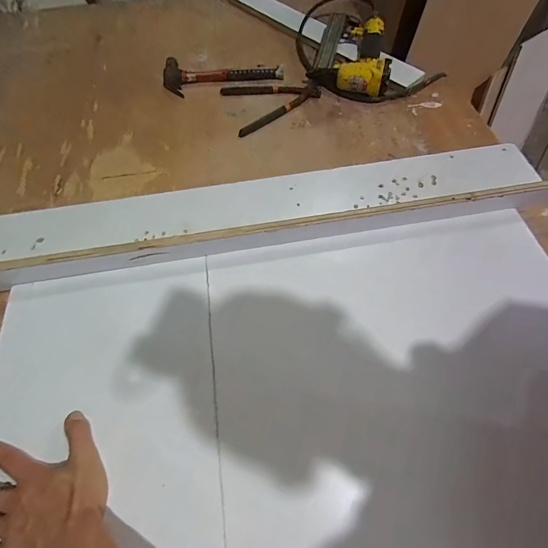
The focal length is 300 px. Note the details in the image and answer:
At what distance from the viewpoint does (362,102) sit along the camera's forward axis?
0.663 m

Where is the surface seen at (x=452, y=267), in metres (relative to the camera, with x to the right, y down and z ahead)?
(0.267, -0.009, 0.456)

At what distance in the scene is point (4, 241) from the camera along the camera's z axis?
50.1cm

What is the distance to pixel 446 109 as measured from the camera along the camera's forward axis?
640 millimetres

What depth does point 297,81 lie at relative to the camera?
2.337 ft

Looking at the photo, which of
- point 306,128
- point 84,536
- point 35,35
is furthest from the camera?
point 35,35

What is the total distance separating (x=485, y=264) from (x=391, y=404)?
257mm

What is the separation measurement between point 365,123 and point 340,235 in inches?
11.84

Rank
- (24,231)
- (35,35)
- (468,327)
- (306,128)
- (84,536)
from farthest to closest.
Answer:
1. (35,35)
2. (306,128)
3. (24,231)
4. (468,327)
5. (84,536)

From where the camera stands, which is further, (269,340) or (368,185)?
(368,185)

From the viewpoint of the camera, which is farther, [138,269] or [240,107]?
[240,107]

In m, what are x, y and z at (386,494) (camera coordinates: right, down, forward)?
(0.120, 0.235, 0.325)

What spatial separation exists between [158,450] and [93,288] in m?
0.254

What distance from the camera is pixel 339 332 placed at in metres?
0.424

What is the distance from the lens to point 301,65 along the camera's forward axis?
76.8 cm

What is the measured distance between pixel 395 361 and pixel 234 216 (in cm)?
33.4

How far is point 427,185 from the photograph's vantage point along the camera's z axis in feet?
1.740

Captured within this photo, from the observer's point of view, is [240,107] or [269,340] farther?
[240,107]

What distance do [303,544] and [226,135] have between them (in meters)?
0.654

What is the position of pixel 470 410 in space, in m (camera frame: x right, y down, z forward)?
(0.229, 0.159, 0.354)

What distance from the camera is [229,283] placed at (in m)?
0.450

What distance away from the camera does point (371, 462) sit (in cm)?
34.5

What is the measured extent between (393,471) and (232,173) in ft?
1.767
